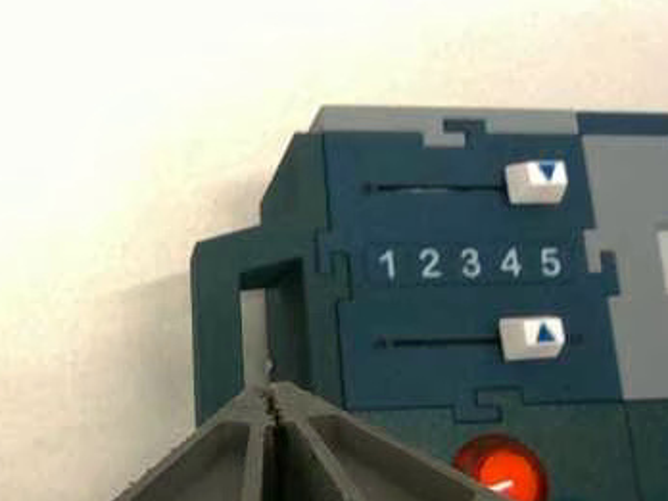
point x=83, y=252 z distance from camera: 35 centimetres.
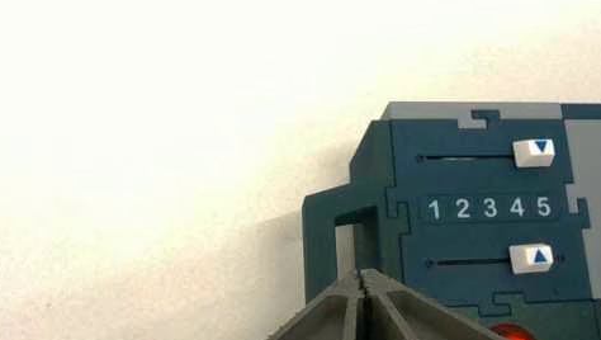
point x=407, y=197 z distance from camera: 28 centimetres.
